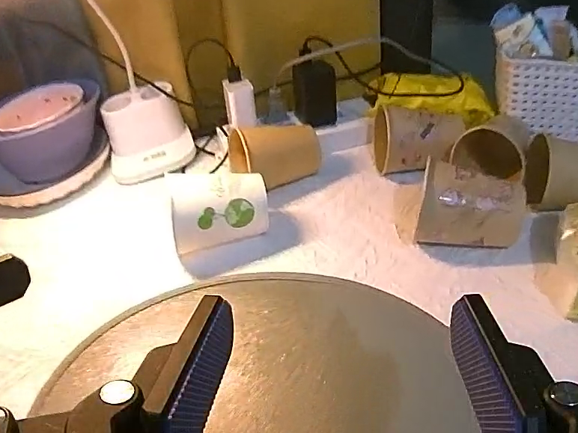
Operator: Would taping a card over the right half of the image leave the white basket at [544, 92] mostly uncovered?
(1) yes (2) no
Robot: (2) no
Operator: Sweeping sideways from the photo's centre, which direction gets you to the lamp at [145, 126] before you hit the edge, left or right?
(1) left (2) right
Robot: (1) left
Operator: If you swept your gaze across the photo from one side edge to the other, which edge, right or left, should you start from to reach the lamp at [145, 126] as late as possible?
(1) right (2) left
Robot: (1) right
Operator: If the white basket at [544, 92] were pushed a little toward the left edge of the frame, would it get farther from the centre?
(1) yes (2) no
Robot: (2) no
